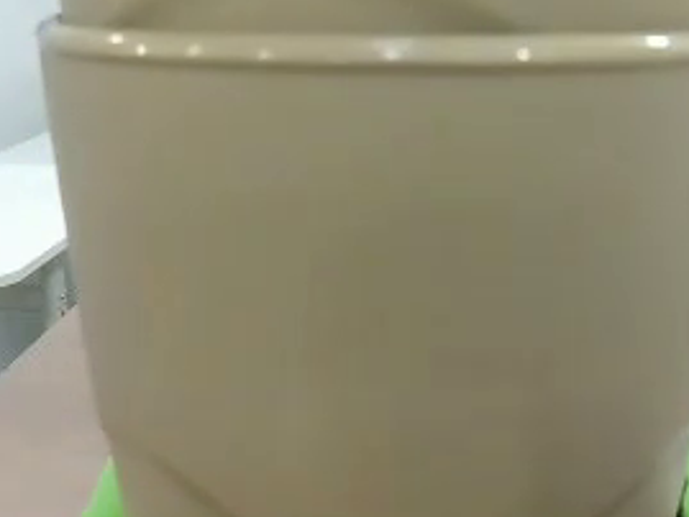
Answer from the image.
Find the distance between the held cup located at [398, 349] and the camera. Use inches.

Somewhere near 3 inches.

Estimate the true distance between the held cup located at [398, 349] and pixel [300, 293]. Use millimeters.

Best guess: 9 millimeters.

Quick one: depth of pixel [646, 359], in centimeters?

About 8 centimeters from the camera.

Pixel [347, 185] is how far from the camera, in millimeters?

About 68 millimeters from the camera.

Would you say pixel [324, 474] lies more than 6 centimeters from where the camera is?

yes

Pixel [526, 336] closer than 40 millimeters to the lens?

no

